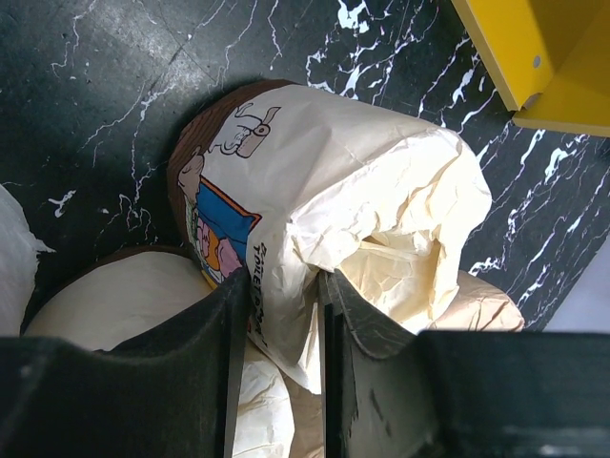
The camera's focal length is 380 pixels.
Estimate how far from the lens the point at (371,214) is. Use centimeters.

13

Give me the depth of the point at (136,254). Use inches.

8

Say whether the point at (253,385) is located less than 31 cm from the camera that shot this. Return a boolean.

true

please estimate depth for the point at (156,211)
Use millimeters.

212

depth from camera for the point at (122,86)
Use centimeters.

18

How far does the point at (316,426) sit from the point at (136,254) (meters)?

0.13

